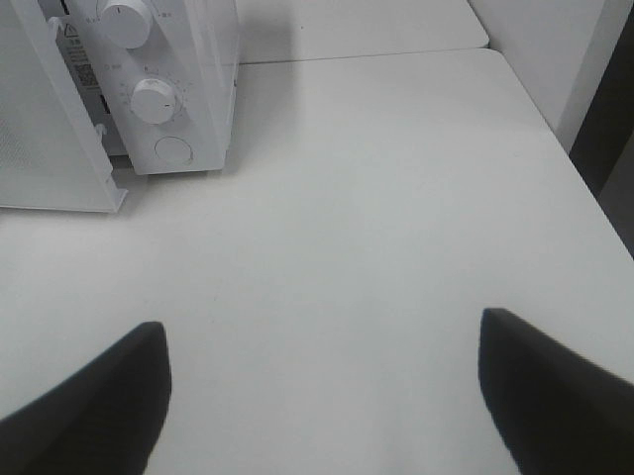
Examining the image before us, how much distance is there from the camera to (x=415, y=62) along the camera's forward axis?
68.2 centimetres

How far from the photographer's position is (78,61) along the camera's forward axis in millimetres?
426

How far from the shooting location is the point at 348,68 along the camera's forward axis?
679 millimetres

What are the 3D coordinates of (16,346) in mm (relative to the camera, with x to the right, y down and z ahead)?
(-243, 103, 404)

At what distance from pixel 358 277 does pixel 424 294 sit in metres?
0.058

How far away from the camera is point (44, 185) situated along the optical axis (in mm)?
474

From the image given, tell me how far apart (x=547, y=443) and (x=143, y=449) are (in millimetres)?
79

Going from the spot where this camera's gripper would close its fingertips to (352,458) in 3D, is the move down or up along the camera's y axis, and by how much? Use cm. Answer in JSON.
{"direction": "down", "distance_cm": 12.1}

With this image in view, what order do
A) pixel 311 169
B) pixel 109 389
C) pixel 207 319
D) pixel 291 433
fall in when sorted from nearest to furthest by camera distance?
pixel 109 389
pixel 291 433
pixel 207 319
pixel 311 169

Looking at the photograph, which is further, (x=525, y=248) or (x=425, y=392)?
(x=525, y=248)

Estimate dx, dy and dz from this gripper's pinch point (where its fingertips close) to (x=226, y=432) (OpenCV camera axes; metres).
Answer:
(-0.068, 0.110, 0.233)

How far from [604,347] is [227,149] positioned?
411mm

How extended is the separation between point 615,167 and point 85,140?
1.920ft

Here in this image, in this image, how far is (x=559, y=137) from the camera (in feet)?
1.861

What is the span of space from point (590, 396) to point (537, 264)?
0.389m

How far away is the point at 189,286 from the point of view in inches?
17.22

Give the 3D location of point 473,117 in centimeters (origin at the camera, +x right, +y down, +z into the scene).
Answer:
(18.6, -12.2, 59.2)

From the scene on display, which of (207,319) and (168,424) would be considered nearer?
(168,424)

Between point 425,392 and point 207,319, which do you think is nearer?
point 425,392

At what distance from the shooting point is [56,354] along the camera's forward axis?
0.397 m

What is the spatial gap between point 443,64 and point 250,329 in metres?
0.463

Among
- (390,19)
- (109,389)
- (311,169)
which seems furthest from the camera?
(390,19)

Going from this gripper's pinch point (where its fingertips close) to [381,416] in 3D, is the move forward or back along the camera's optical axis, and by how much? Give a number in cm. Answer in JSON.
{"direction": "forward", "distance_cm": 23.6}

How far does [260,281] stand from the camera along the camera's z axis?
0.438 m

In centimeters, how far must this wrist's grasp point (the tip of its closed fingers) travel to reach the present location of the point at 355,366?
27.4

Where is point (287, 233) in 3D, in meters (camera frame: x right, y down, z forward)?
(-0.028, 0.013, 0.477)

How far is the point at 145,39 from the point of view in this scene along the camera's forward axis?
39.8 cm
